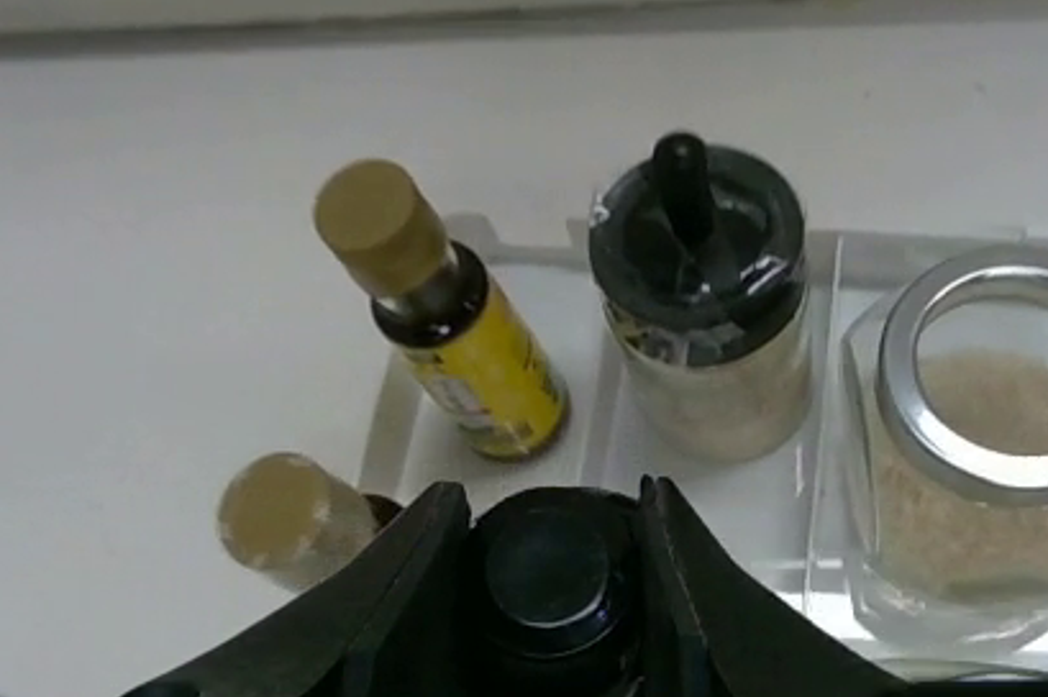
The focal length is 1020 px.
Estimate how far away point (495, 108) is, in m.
0.465
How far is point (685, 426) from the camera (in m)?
0.342
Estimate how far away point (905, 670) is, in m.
0.327
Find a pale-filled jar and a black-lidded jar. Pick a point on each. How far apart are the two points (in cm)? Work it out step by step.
Pale-filled jar: pixel (1005, 375), depth ≈ 34.4 cm
Black-lidded jar: pixel (698, 234), depth ≈ 27.8 cm
Offset in the image plane ≈ 11.9 cm
Depth offset = 34.4 − 27.8 = 6.6 cm
Total distance = √(offset in the image plane² + depth offset²) = √(11.9² + 6.6²) = 13.6 cm
